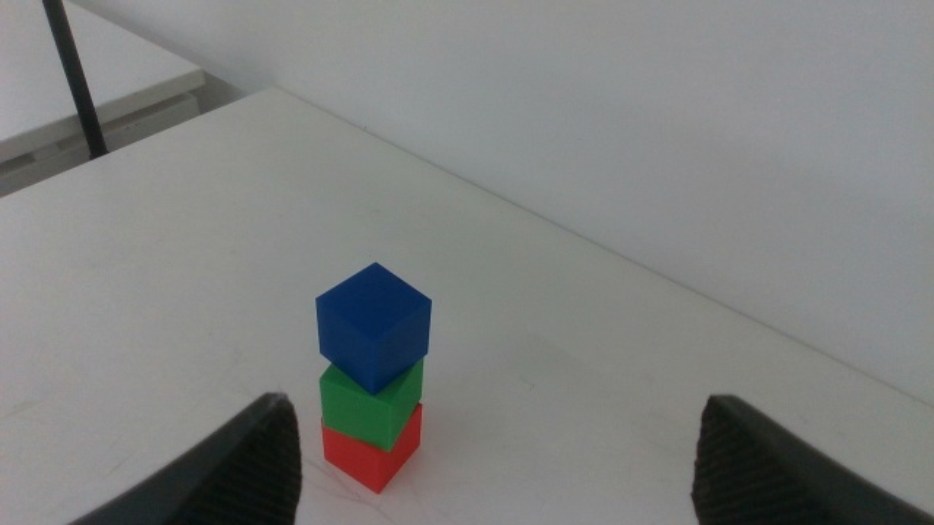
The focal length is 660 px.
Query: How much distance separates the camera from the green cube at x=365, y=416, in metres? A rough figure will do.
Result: Around 0.42 metres
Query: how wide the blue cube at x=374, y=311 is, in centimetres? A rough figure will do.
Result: Around 7 centimetres
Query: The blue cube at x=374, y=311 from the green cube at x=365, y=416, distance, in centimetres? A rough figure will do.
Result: Around 8 centimetres
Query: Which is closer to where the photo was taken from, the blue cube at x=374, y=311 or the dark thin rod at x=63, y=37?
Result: The blue cube
